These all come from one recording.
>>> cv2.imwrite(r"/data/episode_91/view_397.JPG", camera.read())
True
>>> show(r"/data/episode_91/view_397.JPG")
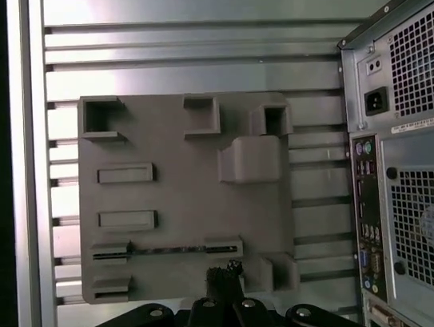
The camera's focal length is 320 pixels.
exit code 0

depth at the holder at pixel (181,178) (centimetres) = 32.2
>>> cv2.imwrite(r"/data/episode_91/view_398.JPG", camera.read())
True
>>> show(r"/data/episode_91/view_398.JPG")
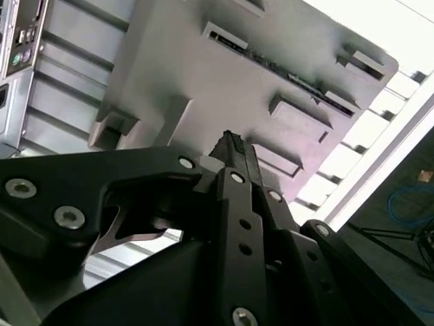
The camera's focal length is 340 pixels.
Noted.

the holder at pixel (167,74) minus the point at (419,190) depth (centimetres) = -94.8
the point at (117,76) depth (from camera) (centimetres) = 31.4
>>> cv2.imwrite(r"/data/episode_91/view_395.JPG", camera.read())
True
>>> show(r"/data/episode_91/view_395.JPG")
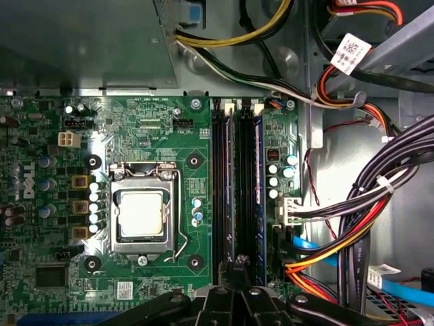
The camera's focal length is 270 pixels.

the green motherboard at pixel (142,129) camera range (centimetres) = 20.3
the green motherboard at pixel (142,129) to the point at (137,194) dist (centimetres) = 4.8
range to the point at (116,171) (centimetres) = 19.7
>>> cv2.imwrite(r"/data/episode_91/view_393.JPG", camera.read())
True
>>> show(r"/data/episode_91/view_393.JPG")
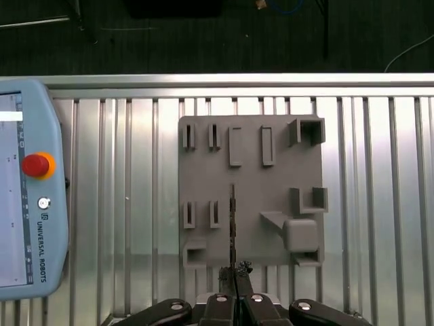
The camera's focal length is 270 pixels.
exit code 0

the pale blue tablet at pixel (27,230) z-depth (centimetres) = 35.6
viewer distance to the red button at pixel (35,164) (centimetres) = 33.7
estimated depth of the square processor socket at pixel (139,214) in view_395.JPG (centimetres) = 19.4
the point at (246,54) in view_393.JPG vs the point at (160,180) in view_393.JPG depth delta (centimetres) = 83.1
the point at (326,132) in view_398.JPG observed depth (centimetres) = 31.2
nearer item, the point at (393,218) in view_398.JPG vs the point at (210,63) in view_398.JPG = point at (210,63) in view_398.JPG
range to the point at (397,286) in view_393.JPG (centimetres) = 39.1
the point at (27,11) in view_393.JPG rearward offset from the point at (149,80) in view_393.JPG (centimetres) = 89.4
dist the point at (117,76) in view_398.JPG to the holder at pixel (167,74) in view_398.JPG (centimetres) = 4.7
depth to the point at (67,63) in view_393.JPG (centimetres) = 123.1
